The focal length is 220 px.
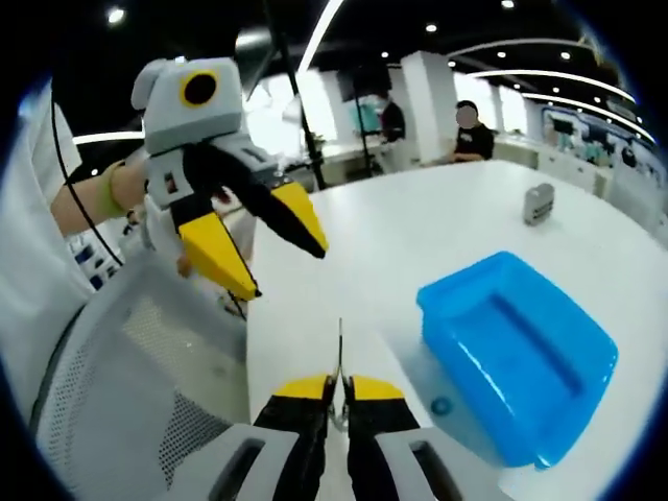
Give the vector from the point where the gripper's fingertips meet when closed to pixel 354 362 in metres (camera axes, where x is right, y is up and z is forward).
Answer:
(0.012, -0.025, 0.062)

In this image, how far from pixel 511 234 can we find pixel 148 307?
51.3cm

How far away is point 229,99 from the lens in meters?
0.11

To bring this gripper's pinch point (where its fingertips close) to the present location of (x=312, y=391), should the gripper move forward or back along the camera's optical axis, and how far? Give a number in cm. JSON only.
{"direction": "back", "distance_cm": 4.3}

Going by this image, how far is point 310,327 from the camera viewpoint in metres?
0.23

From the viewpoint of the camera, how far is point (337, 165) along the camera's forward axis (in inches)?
101.01

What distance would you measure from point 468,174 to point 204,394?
84.5 centimetres

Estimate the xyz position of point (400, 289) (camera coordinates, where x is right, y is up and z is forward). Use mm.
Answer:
(74, -27, 252)

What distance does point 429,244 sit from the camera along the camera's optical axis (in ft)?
1.04

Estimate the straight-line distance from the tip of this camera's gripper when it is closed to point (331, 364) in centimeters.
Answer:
7.1

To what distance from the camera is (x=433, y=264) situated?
0.28 meters

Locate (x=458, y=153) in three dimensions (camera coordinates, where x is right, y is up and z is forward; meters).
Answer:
(1.135, 1.052, 1.650)

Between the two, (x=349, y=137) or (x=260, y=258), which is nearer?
(x=260, y=258)

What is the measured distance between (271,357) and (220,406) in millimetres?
78

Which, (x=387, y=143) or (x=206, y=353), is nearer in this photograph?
(x=206, y=353)

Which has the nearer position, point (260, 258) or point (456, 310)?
point (456, 310)

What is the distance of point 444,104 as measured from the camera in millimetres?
2599

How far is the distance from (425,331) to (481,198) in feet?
1.40

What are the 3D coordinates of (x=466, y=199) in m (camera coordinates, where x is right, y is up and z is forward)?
(0.298, 0.155, 0.435)

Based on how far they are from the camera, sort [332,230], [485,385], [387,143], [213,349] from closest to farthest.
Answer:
[485,385] → [213,349] → [332,230] → [387,143]

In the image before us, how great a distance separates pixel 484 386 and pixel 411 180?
0.65m

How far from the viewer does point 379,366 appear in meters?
0.18

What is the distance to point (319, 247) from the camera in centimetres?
11.7

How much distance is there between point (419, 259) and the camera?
11.53 inches

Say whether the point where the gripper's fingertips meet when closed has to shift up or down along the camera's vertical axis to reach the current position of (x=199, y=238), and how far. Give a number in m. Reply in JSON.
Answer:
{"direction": "up", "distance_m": 0.074}

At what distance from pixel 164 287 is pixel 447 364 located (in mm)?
284

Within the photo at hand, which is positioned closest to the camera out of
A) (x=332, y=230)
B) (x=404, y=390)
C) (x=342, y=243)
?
(x=404, y=390)
